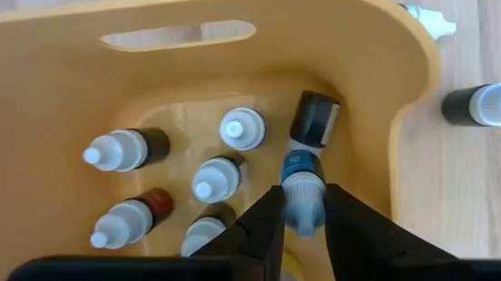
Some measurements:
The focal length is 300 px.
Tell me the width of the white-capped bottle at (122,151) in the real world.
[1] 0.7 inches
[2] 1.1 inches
1
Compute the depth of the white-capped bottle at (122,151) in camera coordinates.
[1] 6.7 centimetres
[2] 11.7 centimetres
2
